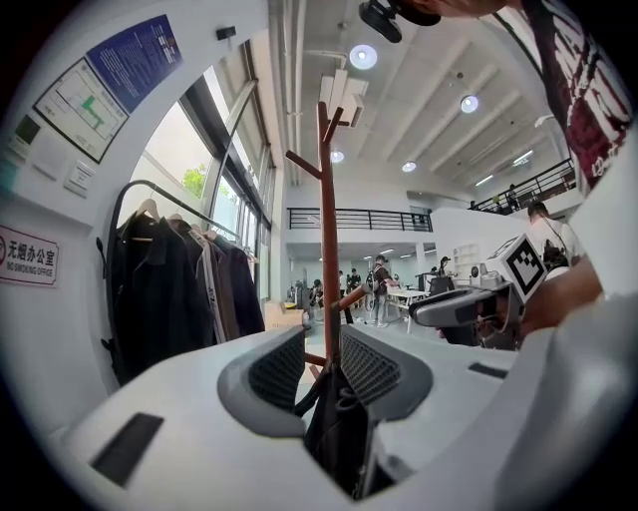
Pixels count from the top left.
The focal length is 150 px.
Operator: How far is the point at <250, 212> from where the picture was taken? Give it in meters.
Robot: 2.39m.
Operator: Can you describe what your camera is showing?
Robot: A fisheye view past the gripper's dark ribbed fingers shows a reddish-brown coat stand in a bright, high-ceilinged office, with clothes hanging by the windows and people working in the background.
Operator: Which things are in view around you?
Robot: I can see a wooden coat stand, dark clothes on a rack, wall signs, large windows, ceiling lights, a balcony railing and several people.
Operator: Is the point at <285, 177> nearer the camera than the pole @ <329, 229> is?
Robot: No.
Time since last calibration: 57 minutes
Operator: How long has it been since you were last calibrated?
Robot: It has been 57 minutes since my last calibration.
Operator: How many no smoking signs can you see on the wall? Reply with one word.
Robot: One
